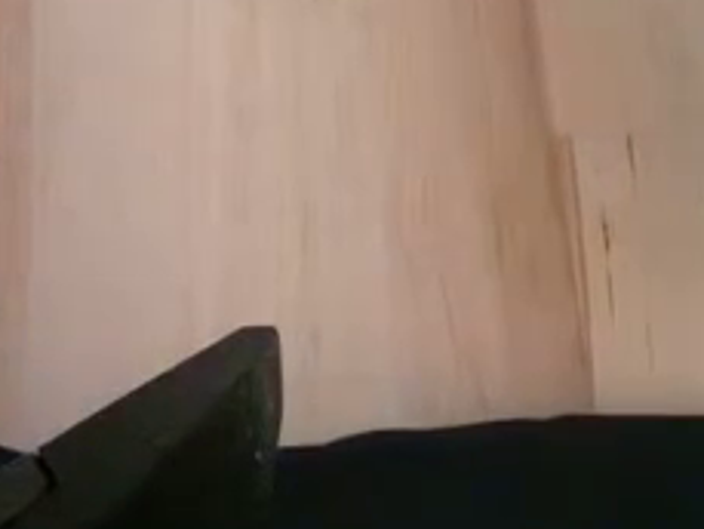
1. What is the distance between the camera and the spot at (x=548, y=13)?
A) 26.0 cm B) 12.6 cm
A
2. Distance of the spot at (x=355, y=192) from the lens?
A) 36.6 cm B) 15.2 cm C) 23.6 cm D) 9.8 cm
C
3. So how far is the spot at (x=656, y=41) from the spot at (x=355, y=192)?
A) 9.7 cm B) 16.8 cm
A
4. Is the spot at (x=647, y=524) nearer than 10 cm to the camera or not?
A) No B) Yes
A
